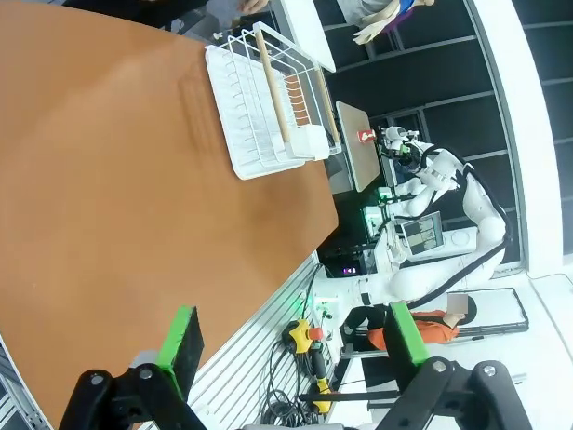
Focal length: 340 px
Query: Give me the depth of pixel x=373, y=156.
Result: 2.72 m
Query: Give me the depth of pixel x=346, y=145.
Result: 2.06 m
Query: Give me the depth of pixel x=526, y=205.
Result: 4.12 m
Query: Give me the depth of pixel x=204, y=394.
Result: 0.59 m
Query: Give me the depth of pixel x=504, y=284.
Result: 4.18 m
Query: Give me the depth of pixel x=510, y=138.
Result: 4.08 m
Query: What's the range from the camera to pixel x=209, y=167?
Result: 0.63 m
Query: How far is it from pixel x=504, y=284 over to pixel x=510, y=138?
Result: 2.15 m
